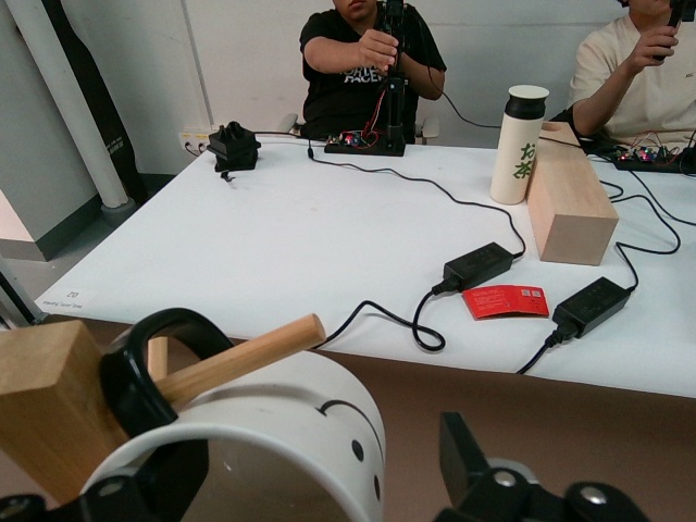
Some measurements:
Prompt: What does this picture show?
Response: Two people sit behind a table with electronics, power adapters, a bottle and a wooden block on it, while a gripper in the foreground is near a white mug-like object and a wooden piece with a handle.

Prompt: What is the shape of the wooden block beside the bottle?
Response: A rectangular block

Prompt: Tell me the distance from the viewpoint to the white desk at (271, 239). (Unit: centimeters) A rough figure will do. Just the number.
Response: 76

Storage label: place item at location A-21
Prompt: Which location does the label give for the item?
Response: The label gives location A-21.

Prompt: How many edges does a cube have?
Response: A cube has 12 edges.

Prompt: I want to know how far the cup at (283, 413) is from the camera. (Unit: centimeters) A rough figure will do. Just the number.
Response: 13

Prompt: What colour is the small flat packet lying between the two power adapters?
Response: The packet is red.

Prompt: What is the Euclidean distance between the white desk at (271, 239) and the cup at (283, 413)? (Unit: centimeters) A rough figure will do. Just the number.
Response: 65

